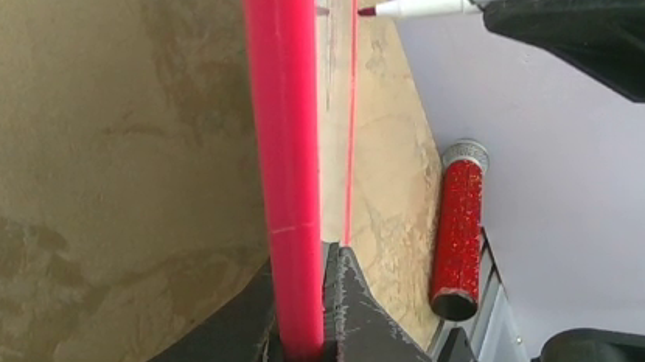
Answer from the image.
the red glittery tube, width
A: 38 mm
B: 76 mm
A

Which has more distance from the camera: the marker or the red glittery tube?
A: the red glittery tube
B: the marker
A

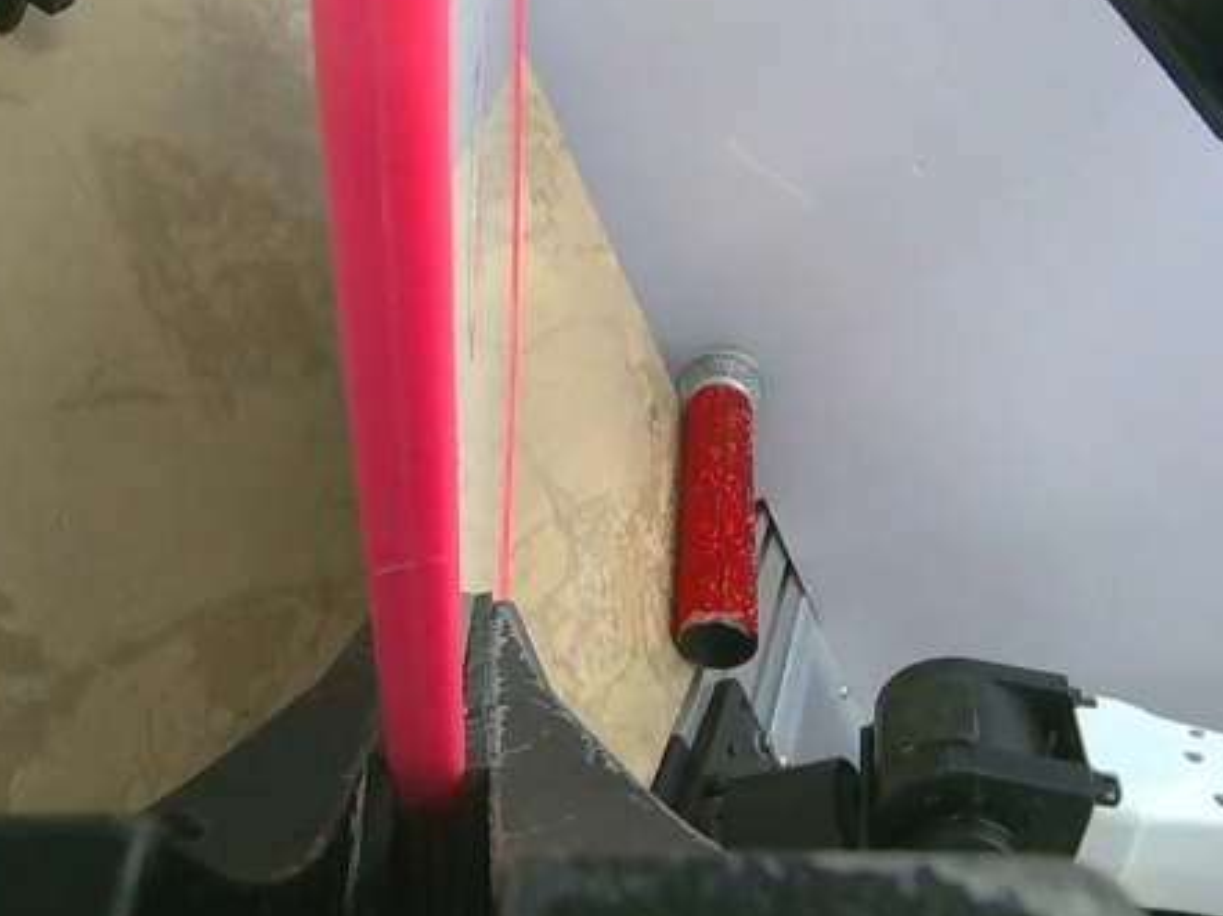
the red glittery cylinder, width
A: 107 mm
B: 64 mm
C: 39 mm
C

